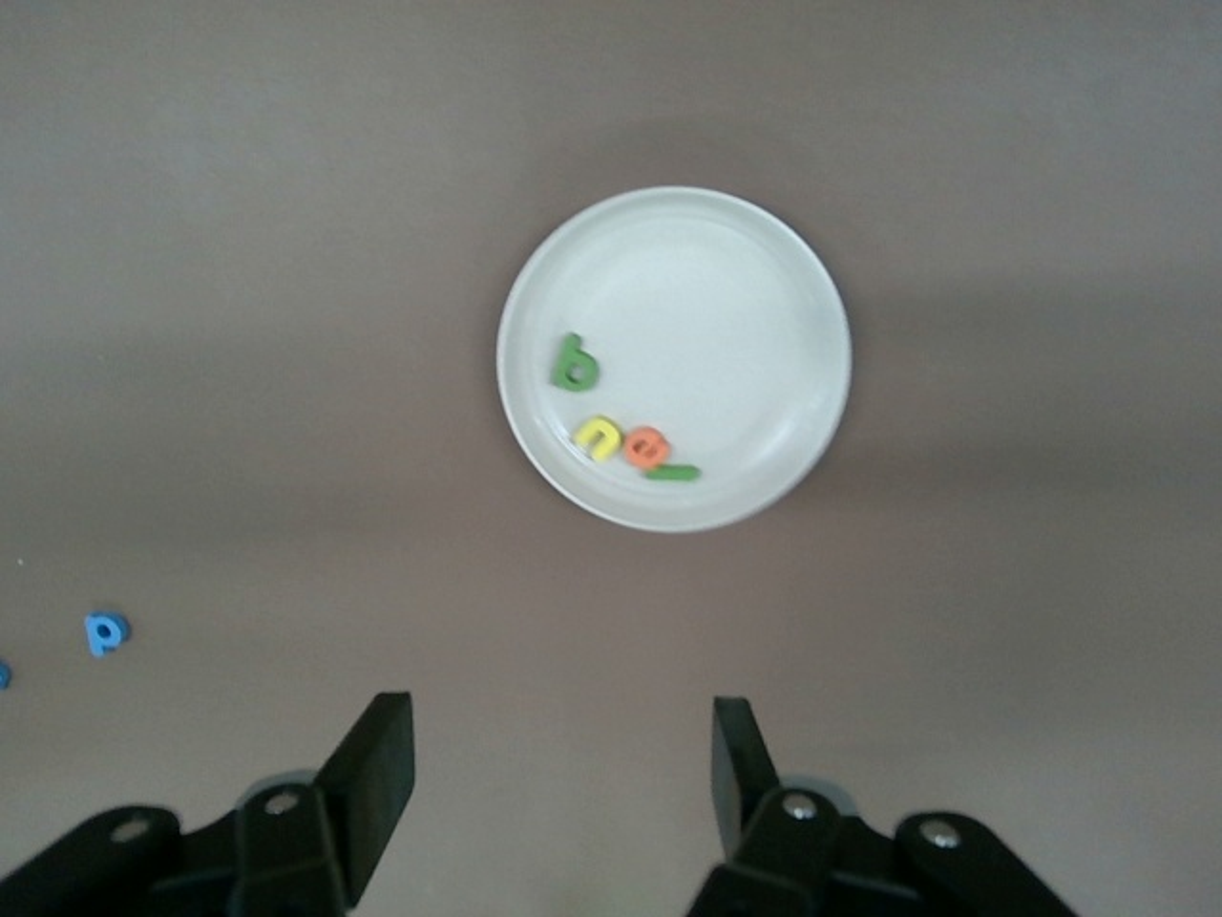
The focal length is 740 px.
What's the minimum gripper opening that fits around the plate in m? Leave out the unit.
0.199
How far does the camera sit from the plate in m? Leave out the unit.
0.438
